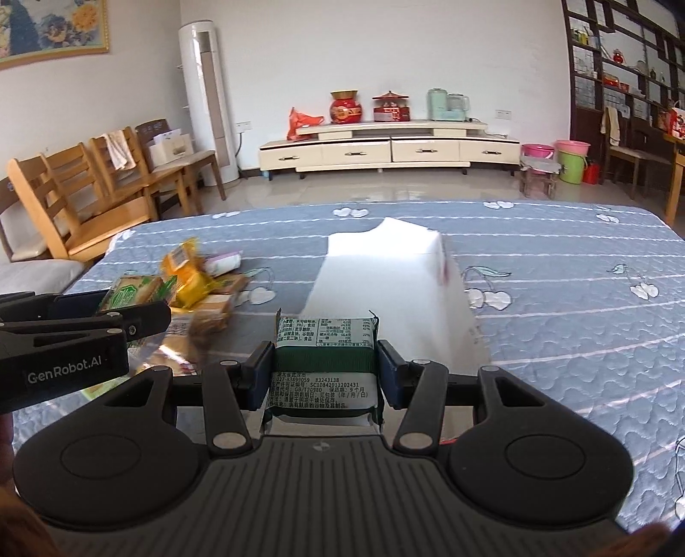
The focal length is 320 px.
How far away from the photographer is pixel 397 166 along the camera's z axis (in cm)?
234.0

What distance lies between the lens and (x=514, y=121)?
6.864 ft

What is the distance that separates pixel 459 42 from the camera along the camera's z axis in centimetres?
185.1

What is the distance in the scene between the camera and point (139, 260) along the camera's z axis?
515 mm

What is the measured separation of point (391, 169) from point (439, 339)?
8.055 ft

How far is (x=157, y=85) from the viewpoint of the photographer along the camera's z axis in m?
1.961

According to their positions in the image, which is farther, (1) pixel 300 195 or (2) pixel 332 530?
(1) pixel 300 195

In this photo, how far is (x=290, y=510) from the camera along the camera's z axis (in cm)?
4.3

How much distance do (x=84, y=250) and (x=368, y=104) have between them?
2250 millimetres

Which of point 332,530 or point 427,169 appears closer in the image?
point 332,530

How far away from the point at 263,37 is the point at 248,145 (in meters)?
1.016

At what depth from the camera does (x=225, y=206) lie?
2.221 metres

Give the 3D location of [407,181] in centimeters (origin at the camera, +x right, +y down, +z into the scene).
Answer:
(59.6, -69.2, 227.6)

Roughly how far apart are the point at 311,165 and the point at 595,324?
243.8cm

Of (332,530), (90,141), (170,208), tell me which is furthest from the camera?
(170,208)

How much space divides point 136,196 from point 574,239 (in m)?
1.916

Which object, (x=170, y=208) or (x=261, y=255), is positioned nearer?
(x=261, y=255)

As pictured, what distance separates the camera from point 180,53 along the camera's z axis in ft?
6.878

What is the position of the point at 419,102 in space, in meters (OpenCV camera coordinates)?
(0.726, -1.365, 2.206)

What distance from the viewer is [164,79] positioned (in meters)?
2.017

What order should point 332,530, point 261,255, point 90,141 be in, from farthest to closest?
point 90,141 > point 261,255 > point 332,530

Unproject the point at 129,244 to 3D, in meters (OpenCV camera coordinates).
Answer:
(-0.421, -0.062, 0.585)

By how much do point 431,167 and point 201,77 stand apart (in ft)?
6.798
